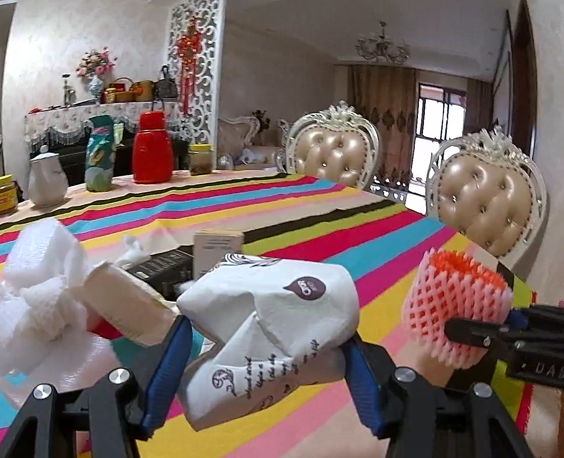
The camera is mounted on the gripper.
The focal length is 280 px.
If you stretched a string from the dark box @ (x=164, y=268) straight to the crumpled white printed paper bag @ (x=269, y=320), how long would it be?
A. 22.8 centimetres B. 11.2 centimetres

A. 22.8 centimetres

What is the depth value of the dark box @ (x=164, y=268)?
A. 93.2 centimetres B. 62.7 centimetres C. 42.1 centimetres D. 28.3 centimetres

D. 28.3 centimetres

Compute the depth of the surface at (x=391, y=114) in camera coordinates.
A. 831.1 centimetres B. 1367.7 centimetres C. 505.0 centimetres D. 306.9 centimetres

C. 505.0 centimetres

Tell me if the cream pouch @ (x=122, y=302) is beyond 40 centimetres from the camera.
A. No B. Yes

A. No

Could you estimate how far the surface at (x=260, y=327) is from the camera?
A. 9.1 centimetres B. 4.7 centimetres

A. 9.1 centimetres

